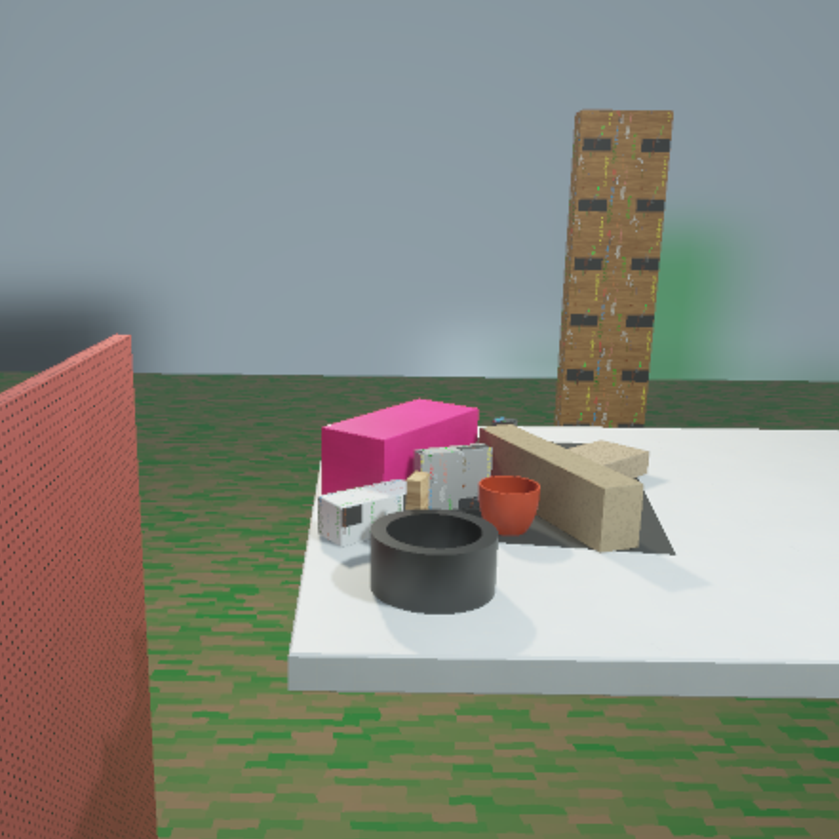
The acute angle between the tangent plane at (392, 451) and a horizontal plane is 90 degrees.
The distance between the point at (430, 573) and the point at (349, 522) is 14.8 cm.
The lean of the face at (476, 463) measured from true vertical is 0 degrees.
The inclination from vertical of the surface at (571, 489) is 0 degrees.
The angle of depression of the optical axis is 14 degrees.
